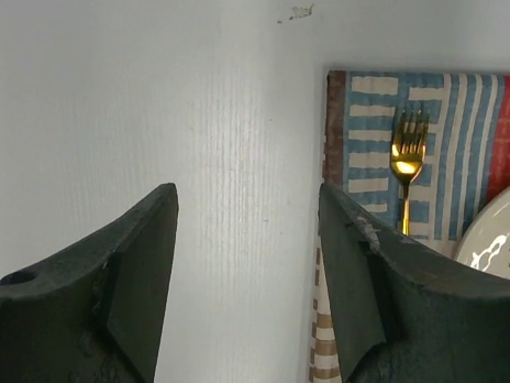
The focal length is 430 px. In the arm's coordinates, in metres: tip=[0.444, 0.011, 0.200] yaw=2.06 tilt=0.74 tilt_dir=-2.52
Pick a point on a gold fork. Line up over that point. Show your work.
Gold fork: at (408, 145)
Going straight down, the gripper lands at: (277, 125)
Gap right in the picture: about 0.096 m
Gap up in the picture: about -0.014 m
Picture right, in the arm's axes = (cos(yaw), sin(yaw)) = (cos(2.06), sin(2.06)) = (-0.470, 0.883)
Picture up, in the arm's axes = (-sin(yaw), cos(yaw)) = (-0.883, -0.470)
Move = gap right * picture right + gap up * picture up = 0.096 * (-0.470, 0.883) + (-0.014) * (-0.883, -0.470) = (-0.033, 0.091) m
New position = tip + move = (0.444, 0.011) + (-0.033, 0.091) = (0.411, 0.102) m
Length of the move = sqrt((-0.033)^2 + 0.091^2) = 0.097 m
Lined up to begin with (within 0.02 m)? 0.097 >= 0.02, so no
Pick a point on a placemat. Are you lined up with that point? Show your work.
Placemat: at (499, 127)
Going straight down, the gripper lands at: (277, 125)
Gap right in the picture: about 0.159 m
Gap up in the picture: about 0.000 m
Picture right, in the arm's axes = (cos(yaw), sin(yaw)) = (cos(2.06), sin(2.06)) = (-0.470, 0.883)
Picture up, in the arm's axes = (-sin(yaw), cos(yaw)) = (-0.883, -0.470)
Move = gap right * picture right + gap up * picture up = 0.159 * (-0.470, 0.883) + 0.000 * (-0.883, -0.470) = (-0.075, 0.140) m
New position = tip + move = (0.444, 0.011) + (-0.075, 0.140) = (0.369, 0.151) m
Length of the move = sqrt((-0.075)^2 + 0.140^2) = 0.159 m
Lined up (within 0.02 m)? 0.159 >= 0.02, so no
